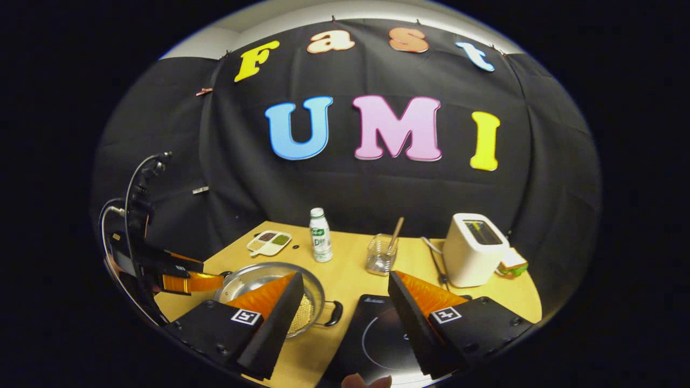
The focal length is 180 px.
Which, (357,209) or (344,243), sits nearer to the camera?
(344,243)

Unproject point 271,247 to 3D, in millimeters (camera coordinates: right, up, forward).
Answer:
(-290, -216, 614)

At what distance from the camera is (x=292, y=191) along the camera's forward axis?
0.863m

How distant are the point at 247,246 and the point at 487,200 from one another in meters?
1.143

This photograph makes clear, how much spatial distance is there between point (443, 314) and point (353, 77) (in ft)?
2.980

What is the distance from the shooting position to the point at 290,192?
86.5cm

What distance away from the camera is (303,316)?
29.3cm

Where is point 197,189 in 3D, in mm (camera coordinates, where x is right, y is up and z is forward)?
(-819, 52, 700)

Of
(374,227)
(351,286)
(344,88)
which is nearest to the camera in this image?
(351,286)

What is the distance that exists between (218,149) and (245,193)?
0.324 meters

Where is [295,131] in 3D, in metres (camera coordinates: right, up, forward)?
(-0.240, 0.359, 0.750)

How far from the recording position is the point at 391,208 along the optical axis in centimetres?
80.2

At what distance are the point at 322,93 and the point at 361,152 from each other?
378 mm

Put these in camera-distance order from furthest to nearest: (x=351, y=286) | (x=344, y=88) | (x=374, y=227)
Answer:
(x=374, y=227), (x=344, y=88), (x=351, y=286)

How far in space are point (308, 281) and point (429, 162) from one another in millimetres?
697

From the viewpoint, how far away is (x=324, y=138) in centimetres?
75.3

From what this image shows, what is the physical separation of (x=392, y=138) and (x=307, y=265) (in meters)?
0.665

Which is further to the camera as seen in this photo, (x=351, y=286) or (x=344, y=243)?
(x=344, y=243)

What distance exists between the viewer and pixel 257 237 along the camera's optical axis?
0.677m

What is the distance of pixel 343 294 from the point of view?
0.412m

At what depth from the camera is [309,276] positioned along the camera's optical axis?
0.392 m

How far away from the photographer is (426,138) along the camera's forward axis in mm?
661

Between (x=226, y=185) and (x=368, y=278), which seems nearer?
(x=368, y=278)
